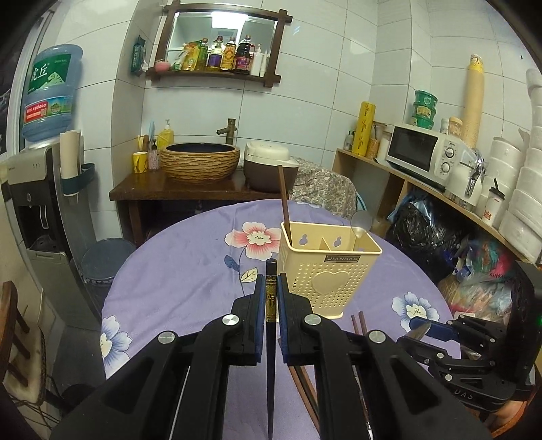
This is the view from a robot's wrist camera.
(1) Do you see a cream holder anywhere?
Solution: yes
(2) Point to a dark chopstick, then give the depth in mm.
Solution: x=271, y=341, 112 millimeters
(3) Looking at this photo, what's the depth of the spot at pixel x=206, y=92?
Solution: 961 millimeters
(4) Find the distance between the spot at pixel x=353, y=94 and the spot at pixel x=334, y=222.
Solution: 1108 millimeters
